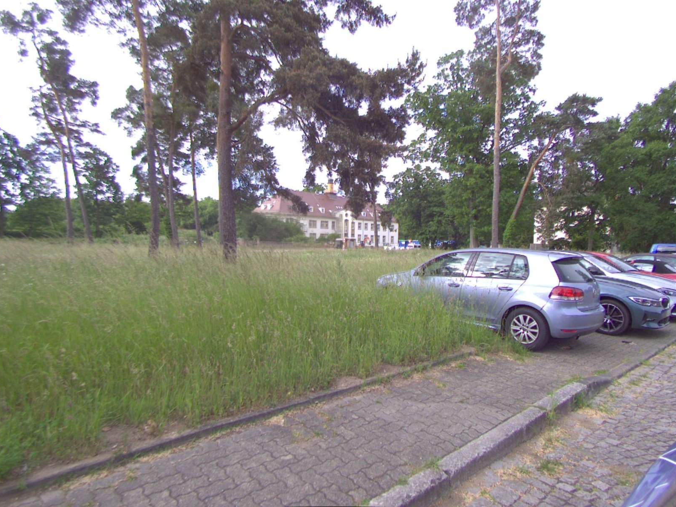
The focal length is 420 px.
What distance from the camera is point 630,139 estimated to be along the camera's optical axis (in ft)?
186

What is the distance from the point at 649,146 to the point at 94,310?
252 ft

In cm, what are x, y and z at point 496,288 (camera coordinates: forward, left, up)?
(659, -248, -52)

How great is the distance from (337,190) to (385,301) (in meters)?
7.30

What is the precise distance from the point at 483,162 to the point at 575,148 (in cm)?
1172

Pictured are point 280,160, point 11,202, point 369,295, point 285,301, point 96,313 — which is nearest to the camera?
point 96,313

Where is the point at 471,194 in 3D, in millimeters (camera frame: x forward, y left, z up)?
(53448, -17047, 7259)

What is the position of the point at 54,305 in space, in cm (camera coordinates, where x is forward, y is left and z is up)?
(352, 238, -42)

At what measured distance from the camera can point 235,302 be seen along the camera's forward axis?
4.79 meters

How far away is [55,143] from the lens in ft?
151

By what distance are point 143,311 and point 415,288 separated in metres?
3.67

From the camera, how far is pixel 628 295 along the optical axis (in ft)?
24.7

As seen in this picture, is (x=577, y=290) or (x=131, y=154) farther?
(x=131, y=154)

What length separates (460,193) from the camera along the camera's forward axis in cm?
5625

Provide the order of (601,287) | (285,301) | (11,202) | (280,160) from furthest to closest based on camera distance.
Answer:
(11,202) > (280,160) > (601,287) > (285,301)

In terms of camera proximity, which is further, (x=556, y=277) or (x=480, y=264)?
(x=480, y=264)

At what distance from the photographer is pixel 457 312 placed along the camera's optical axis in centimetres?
633

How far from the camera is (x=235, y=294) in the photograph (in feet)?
14.8

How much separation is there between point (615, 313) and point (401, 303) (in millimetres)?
4610

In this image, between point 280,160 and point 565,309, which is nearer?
point 565,309

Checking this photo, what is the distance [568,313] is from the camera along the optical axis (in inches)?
234

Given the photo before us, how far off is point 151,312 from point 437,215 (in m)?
78.1

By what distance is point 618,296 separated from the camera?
7942mm
